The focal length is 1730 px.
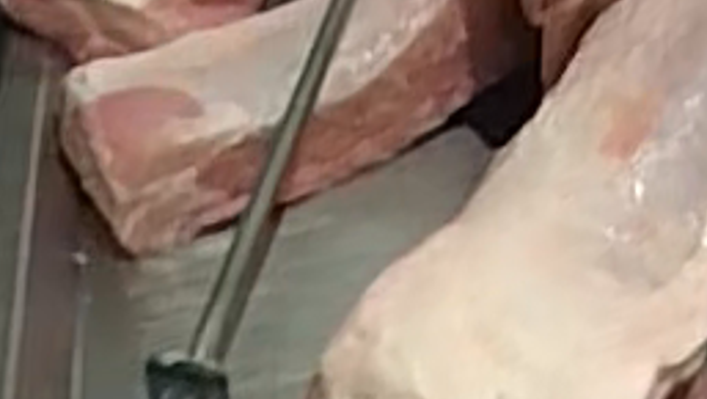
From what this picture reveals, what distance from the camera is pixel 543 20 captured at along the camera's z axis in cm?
86.0

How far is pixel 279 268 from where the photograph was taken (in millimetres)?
834

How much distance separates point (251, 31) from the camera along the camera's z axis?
0.94 metres

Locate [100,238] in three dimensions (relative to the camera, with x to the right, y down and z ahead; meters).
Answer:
(-0.124, 0.019, 0.846)

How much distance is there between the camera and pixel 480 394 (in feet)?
2.24

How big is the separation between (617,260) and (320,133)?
18.3 centimetres

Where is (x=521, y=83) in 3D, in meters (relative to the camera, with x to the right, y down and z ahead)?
(0.088, -0.061, 0.926)

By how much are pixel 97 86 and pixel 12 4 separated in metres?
0.09

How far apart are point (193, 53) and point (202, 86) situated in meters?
0.06

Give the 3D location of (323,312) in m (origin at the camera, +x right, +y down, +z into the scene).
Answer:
(-0.015, 0.055, 0.841)

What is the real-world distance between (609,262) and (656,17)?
13.4cm

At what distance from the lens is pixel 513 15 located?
36.02 inches

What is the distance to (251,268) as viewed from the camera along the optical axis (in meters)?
0.81

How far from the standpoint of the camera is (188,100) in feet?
2.83

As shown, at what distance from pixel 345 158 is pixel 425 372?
0.682 ft

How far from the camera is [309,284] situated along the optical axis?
0.85 meters

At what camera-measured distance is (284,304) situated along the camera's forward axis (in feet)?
2.70
